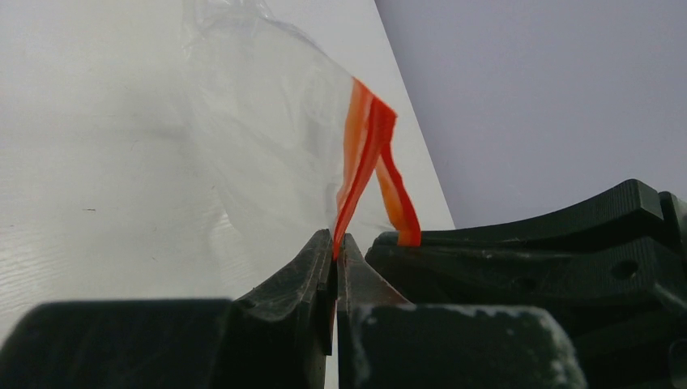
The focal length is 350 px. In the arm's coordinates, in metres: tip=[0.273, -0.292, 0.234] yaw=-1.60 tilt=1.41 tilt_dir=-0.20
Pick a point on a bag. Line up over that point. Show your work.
Bag: pixel (268, 89)
Going straight down, the gripper lands at: (153, 298)
Gap right in the image ≈ 0.074 m
Gap up in the image ≈ 0.273 m
Image right, in the arm's axes = (cos(yaw), sin(yaw)) = (cos(-1.60), sin(-1.60)) = (-0.029, -1.000)
Image up, in the arm's axes = (-sin(yaw), cos(yaw)) = (1.000, -0.029)
Move = gap right · image right + gap up · image up = 0.074 · (-0.029, -1.000) + 0.273 · (1.000, -0.029) = (0.271, -0.082) m
Goal = tip + move = (0.273, -0.292) + (0.271, -0.082) = (0.544, -0.374) m
Length of the move = √(0.271² + (-0.082)²) = 0.283 m
Lined up already (within 0.02 m)? 0.283 ≥ 0.02, so no
